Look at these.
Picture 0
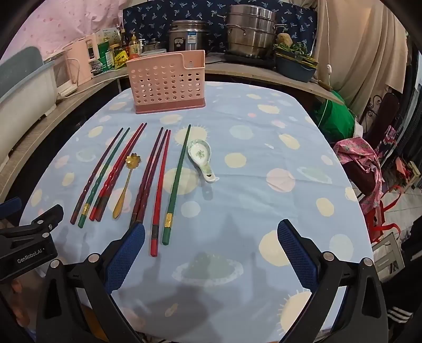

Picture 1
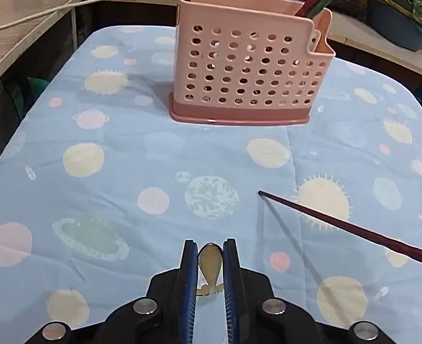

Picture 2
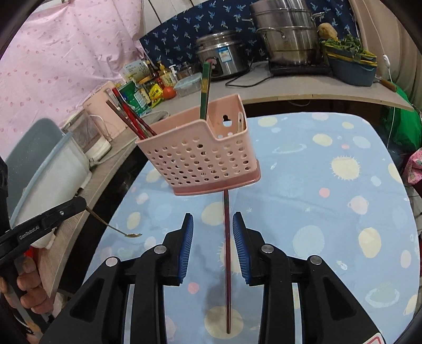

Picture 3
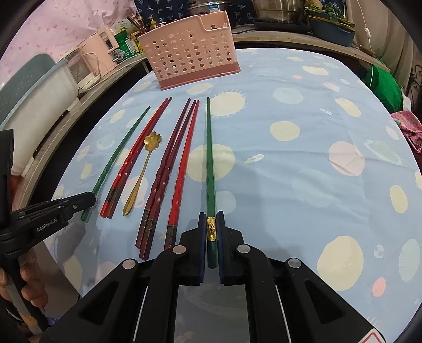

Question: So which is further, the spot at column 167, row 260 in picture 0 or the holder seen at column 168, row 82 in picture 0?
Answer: I'd go with the holder seen at column 168, row 82 in picture 0.

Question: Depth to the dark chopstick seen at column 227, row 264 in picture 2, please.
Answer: Maybe 20.8cm.

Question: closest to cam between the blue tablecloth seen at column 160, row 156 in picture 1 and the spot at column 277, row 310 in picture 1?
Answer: The closer one is the spot at column 277, row 310 in picture 1.

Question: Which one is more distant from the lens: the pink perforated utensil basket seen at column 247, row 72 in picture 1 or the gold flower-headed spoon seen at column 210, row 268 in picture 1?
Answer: The pink perforated utensil basket.

